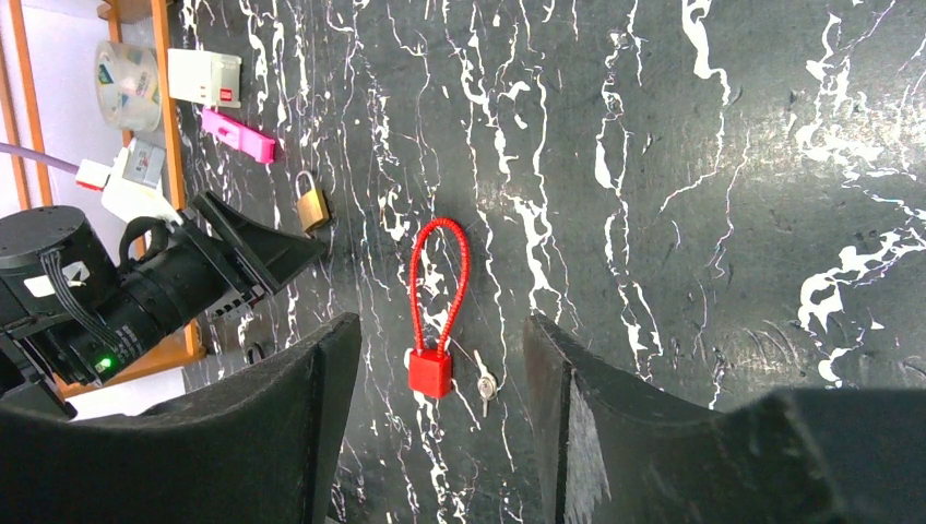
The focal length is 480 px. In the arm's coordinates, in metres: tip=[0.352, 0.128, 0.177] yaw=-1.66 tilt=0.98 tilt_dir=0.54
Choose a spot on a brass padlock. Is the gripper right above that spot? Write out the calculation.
Brass padlock: at (310, 204)
Going straight down, the gripper lands at: (635, 266)
Gap right in the image: about -0.305 m
Gap up in the image: about 0.035 m
Image right, in the arm's axes = (cos(yaw), sin(yaw)) = (cos(-1.66), sin(-1.66)) = (-0.089, -0.996)
Image up, in the arm's axes = (-sin(yaw), cos(yaw)) = (0.996, -0.089)
Move = gap right * image right + gap up * image up = -0.305 * (-0.089, -0.996) + 0.035 * (0.996, -0.089) = (0.062, 0.301) m
Target = tip + move = (0.352, 0.128) + (0.062, 0.301) = (0.414, 0.429) m
Length of the move = sqrt(0.062^2 + 0.301^2) = 0.307 m
Lined up (within 0.02 m)? 0.307 >= 0.02, so no
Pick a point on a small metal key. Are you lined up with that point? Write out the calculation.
Small metal key: at (487, 384)
Going straight down, the gripper lands at: (635, 266)
Gap right in the image: about -0.107 m
Gap up in the image: about -0.098 m
Image right, in the arm's axes = (cos(yaw), sin(yaw)) = (cos(-1.66), sin(-1.66)) = (-0.089, -0.996)
Image up, in the arm's axes = (-sin(yaw), cos(yaw)) = (0.996, -0.089)
Move = gap right * image right + gap up * image up = -0.107 * (-0.089, -0.996) + (-0.098) * (0.996, -0.089) = (-0.088, 0.115) m
Target = tip + move = (0.352, 0.128) + (-0.088, 0.115) = (0.264, 0.243) m
Length of the move = sqrt((-0.088)^2 + 0.115^2) = 0.145 m
Lined up (within 0.02 m)? 0.145 >= 0.02, so no
